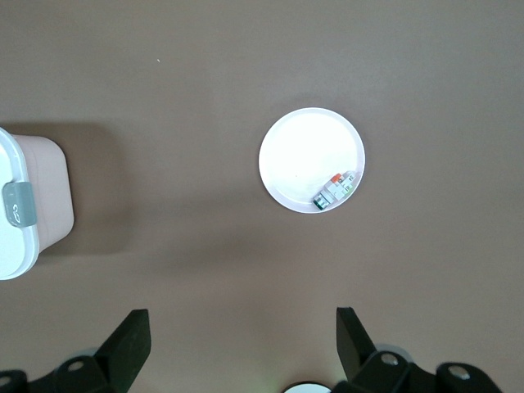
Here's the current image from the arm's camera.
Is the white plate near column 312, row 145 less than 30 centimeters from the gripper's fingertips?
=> No.
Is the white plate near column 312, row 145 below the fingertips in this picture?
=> No.
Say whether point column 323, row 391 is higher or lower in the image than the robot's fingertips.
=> Lower.
